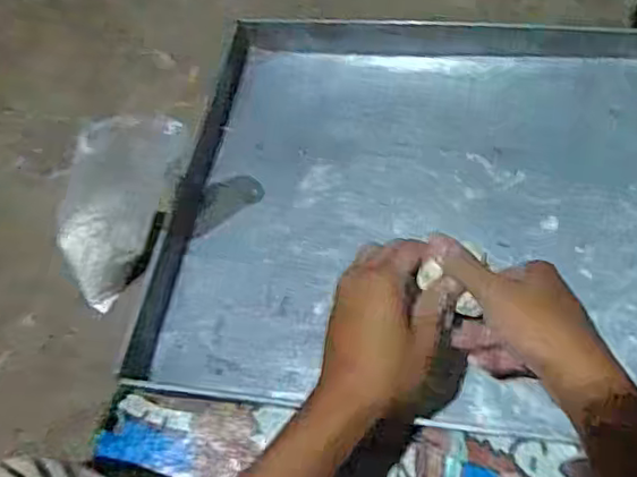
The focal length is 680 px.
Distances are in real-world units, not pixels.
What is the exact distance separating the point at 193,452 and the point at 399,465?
0.17 meters

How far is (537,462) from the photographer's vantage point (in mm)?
558

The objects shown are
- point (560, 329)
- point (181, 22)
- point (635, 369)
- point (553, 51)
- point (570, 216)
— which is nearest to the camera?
point (560, 329)

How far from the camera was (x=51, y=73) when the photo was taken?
0.83m

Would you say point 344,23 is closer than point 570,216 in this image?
No

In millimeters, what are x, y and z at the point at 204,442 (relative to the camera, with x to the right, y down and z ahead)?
(-93, 167, 611)

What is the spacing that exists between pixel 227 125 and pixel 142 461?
1.115ft

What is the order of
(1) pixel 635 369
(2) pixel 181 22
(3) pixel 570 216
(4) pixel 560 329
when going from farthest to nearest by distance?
(2) pixel 181 22 → (3) pixel 570 216 → (1) pixel 635 369 → (4) pixel 560 329

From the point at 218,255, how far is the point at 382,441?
0.24m

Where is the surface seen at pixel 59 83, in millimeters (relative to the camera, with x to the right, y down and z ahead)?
(-310, -190, 832)

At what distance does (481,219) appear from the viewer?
65.5 cm

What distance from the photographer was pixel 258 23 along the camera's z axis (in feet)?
2.52

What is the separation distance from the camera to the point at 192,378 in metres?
0.63

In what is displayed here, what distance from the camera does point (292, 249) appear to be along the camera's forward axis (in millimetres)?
681

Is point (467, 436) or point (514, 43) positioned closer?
point (467, 436)

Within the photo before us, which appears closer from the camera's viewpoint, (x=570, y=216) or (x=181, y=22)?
(x=570, y=216)

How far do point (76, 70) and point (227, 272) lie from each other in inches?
14.01

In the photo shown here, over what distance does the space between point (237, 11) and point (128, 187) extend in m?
0.35

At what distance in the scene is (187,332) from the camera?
2.156 ft

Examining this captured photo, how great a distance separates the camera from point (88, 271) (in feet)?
2.17

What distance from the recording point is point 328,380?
0.46m

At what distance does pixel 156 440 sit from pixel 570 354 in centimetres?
35.5

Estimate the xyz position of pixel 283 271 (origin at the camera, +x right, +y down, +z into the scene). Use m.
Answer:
(-0.032, 0.029, 0.674)
